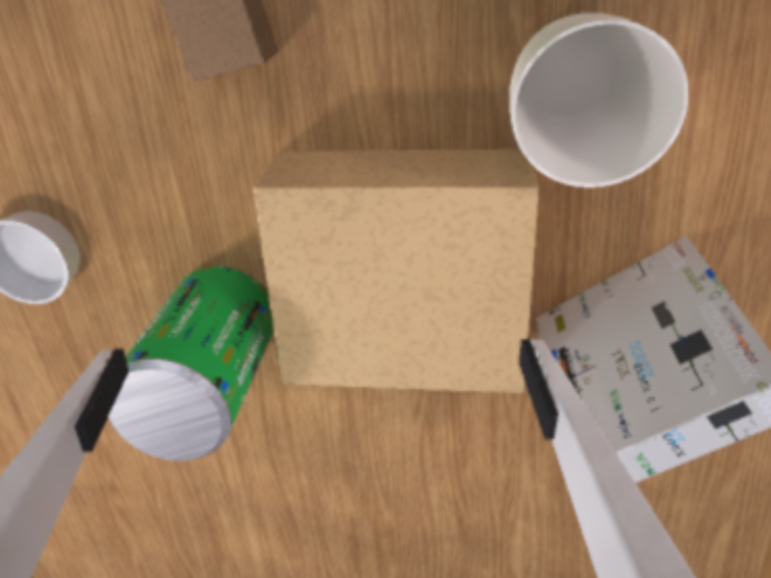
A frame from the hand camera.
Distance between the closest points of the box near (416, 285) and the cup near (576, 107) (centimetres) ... 1.3 cm
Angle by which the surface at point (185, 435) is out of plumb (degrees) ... 90 deg
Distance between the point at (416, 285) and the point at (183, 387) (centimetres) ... 13.8 cm
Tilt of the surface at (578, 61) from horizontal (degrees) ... 0 deg
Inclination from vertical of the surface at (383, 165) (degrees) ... 0 deg
